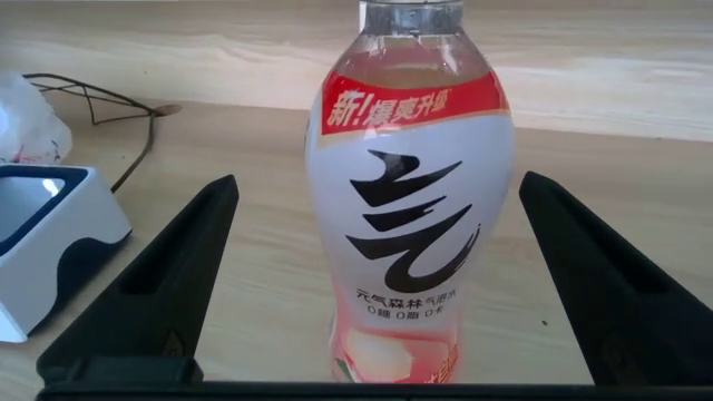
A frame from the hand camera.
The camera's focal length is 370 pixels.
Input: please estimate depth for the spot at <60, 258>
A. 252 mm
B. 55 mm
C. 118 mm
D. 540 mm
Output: A. 252 mm
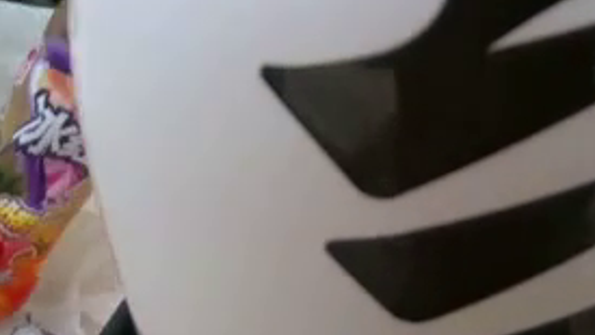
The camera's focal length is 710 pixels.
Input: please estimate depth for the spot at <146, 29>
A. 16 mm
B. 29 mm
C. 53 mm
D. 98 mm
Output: C. 53 mm
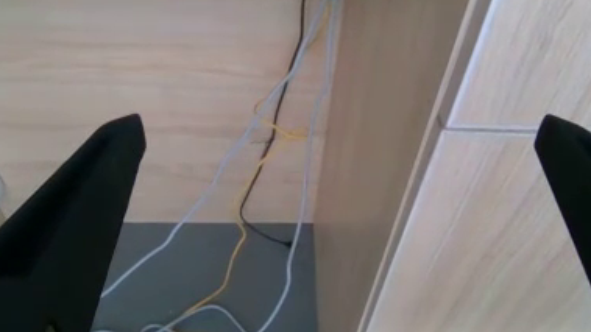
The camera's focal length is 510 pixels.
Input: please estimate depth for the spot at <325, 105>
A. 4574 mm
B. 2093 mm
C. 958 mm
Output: C. 958 mm
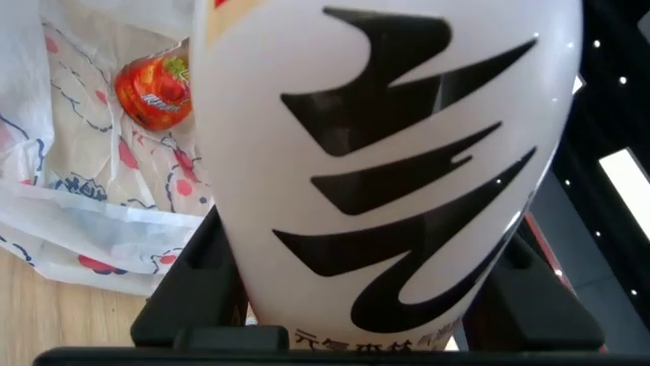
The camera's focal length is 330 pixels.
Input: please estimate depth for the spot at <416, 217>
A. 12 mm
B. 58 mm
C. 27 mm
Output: B. 58 mm
